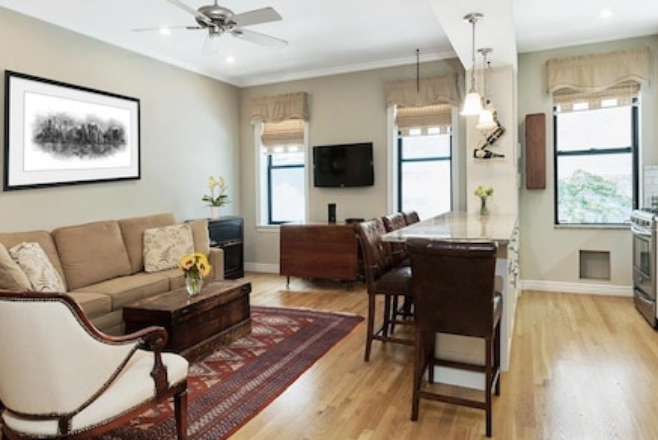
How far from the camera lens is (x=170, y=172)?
19.2ft

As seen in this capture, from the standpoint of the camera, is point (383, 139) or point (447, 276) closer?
point (447, 276)

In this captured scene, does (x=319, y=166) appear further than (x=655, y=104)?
Yes

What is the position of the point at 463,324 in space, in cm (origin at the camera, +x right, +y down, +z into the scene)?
(71, 56, 261)

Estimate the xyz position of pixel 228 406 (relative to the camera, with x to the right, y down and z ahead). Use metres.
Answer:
(-0.61, 1.11, 2.81)

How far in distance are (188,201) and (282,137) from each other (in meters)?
1.73

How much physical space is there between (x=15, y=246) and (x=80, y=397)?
7.82 feet

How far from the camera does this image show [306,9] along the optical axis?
4392 mm

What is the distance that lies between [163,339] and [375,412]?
4.53 ft

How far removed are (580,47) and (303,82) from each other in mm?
3449

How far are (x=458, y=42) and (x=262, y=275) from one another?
4191mm

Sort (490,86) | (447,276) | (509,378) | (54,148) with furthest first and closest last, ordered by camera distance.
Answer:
(490,86)
(54,148)
(509,378)
(447,276)

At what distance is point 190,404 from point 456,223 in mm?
2521

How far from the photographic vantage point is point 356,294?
5.80 m

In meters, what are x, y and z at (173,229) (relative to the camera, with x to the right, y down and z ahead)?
(-1.67, 0.11, 5.04)

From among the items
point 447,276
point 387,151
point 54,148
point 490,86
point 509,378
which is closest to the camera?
point 447,276

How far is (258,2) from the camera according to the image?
4160 millimetres

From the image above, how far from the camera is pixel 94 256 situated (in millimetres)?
4228

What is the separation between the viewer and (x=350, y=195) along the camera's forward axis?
22.1 feet

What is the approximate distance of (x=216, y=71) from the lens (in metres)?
6.50

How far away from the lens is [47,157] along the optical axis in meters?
4.24

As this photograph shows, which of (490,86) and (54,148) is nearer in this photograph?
(54,148)

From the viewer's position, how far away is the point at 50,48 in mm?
4274
